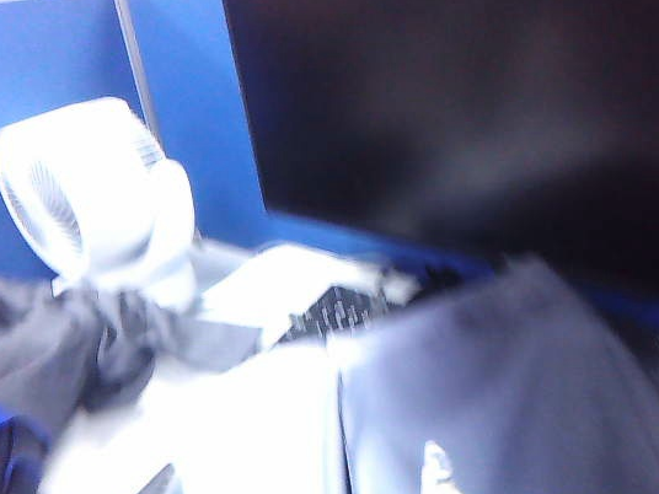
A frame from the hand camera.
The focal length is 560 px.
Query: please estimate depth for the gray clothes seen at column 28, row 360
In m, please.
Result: 0.507 metres
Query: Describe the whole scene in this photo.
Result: A blurry, overexposed view shows white and gray cloth piled in the foreground. A white fan stands on the left in front of a bright blue background. A large dark panel, which looks like a screen, fills much of the upper right.
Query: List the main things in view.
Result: White fan, gray and white cloth, large dark panel, blue background
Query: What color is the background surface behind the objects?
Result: Bright blue
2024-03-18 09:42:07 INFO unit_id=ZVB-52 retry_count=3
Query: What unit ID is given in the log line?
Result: ZVB-52
